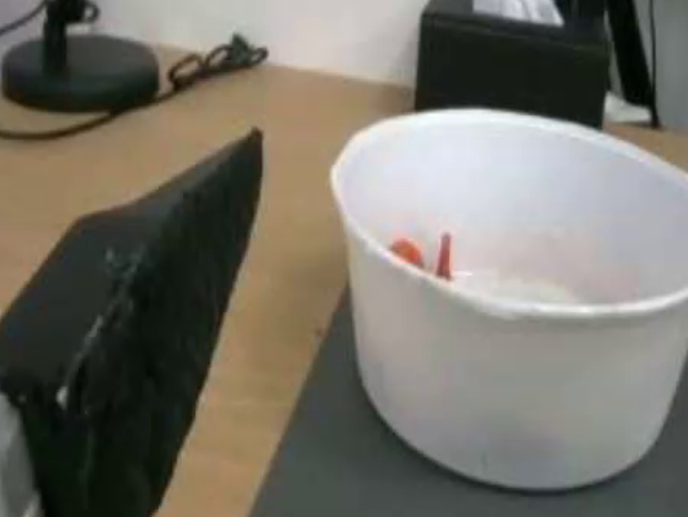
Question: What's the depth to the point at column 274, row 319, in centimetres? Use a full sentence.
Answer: Relative to the camera, the point at column 274, row 319 sits at a depth of 51.9 centimetres.

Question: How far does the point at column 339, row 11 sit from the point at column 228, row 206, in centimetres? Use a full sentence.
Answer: Measured in 3D, the distance from the point at column 228, row 206 to the point at column 339, row 11 is 81.2 centimetres.

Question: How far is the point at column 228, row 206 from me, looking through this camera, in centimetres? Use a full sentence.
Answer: In this image, the depth of the point at column 228, row 206 is roughly 12.5 centimetres.

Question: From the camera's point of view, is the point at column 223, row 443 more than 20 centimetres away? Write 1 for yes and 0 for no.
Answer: 1

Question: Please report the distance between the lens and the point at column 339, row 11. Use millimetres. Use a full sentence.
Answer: Looking through the camera, the point at column 339, row 11 is about 906 millimetres away.

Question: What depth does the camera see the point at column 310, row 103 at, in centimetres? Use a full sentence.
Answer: The camera sees the point at column 310, row 103 at a depth of 84.1 centimetres.

